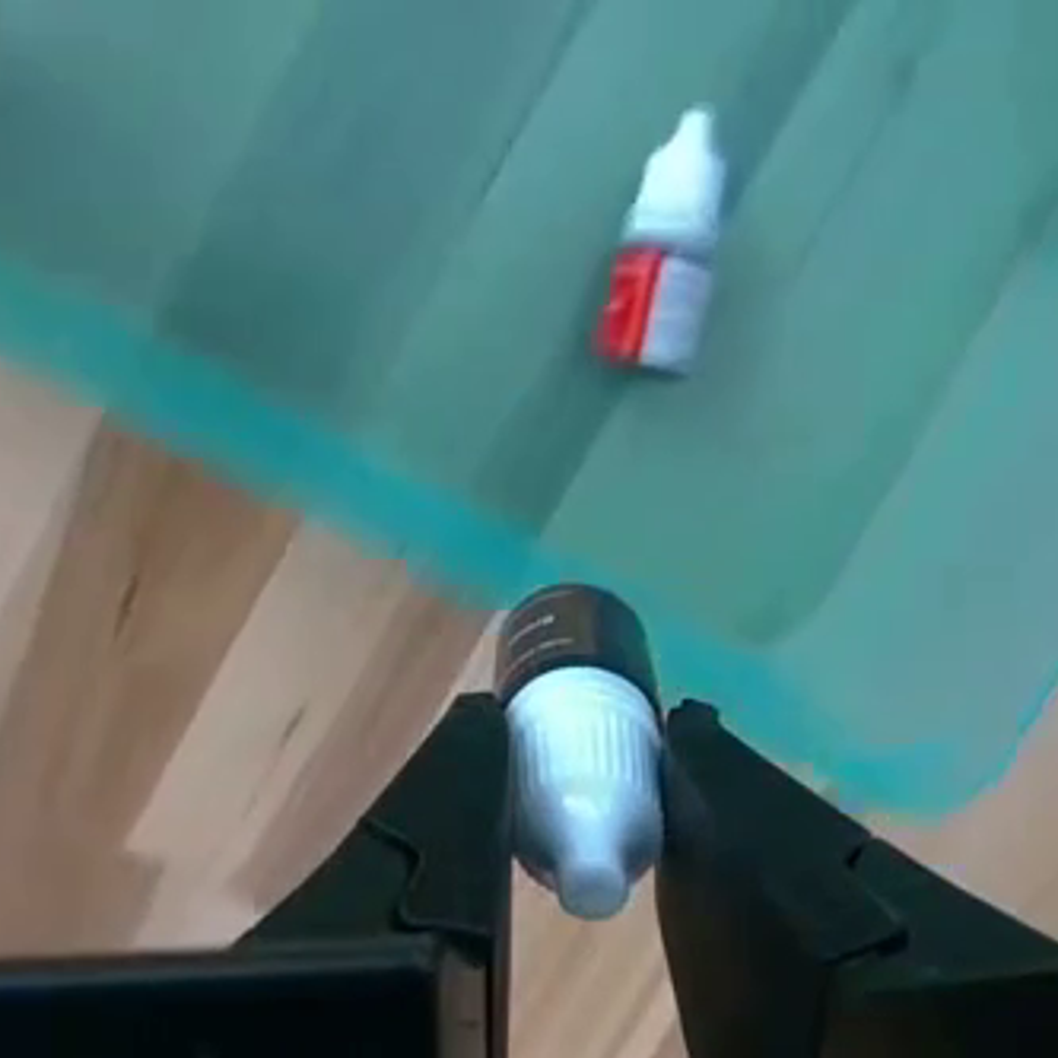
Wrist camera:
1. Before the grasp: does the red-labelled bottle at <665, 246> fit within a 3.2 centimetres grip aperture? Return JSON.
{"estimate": true}
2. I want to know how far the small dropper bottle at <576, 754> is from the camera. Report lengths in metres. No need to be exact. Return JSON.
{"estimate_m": 0.09}
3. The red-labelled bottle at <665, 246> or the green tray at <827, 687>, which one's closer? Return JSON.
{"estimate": "red-labelled bottle"}
